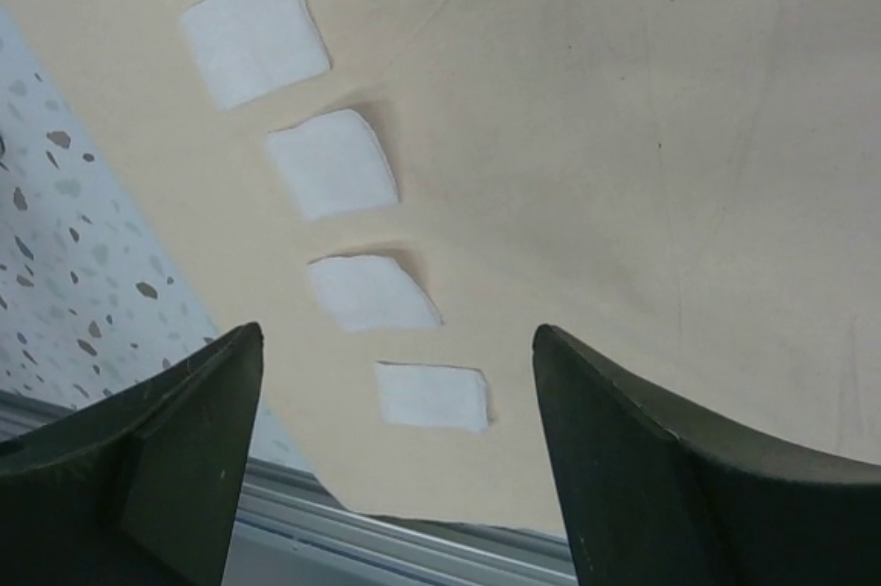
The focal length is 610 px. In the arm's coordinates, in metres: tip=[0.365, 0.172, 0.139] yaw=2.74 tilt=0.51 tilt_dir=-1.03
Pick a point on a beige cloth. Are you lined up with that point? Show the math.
Beige cloth: at (613, 83)
Spot straight below the gripper: (526, 151)
Offset right in the picture ≈ 0.028 m
Offset up in the picture ≈ 0.031 m
Picture right, in the arm's axes = (cos(yaw), sin(yaw)) = (cos(2.74), sin(2.74)) = (-0.920, 0.391)
Picture up, in the arm's axes = (-sin(yaw), cos(yaw)) = (-0.391, -0.920)
Move = offset right × picture right + offset up × picture up = 0.028 × (-0.920, 0.391) + 0.031 × (-0.391, -0.920) = (-0.038, -0.018) m
Target = tip + move = (0.365, 0.172) + (-0.038, -0.018) = (0.327, 0.154) m
Distance to move = √((-0.038)² + (-0.018)²) = 0.042 m
Lined up (within 0.02 m)? 0.042 ≥ 0.02, so no
